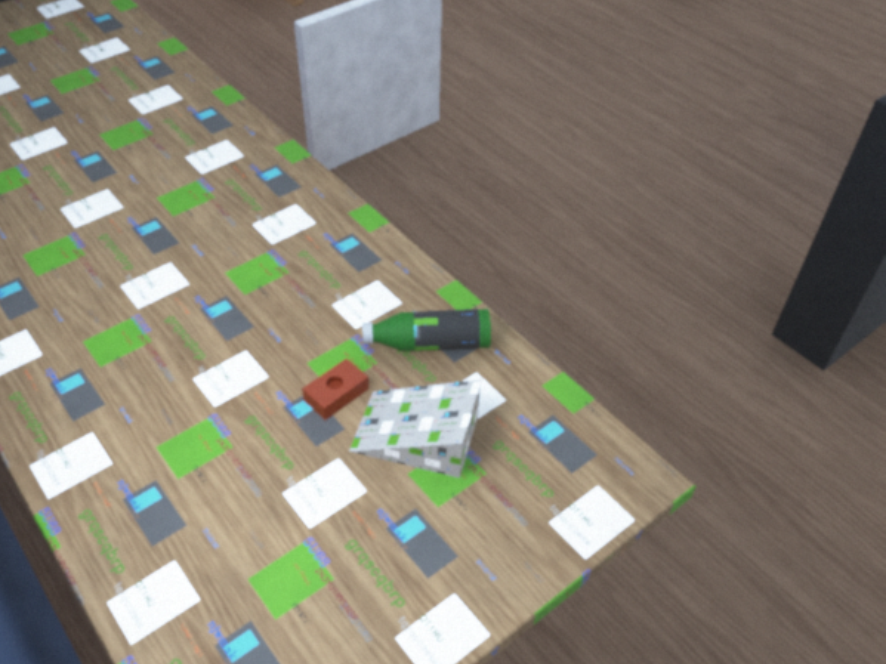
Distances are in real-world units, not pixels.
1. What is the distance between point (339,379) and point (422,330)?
0.131 m.
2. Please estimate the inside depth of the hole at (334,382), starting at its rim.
0.010 m.
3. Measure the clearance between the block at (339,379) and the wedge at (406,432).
0.007 m.
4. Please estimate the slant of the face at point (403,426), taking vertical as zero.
63°.
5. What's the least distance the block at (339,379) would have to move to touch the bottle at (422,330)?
0.036 m.
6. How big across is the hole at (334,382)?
0.023 m.
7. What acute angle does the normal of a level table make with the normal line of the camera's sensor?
42°.
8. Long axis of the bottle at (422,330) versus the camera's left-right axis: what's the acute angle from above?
4°.
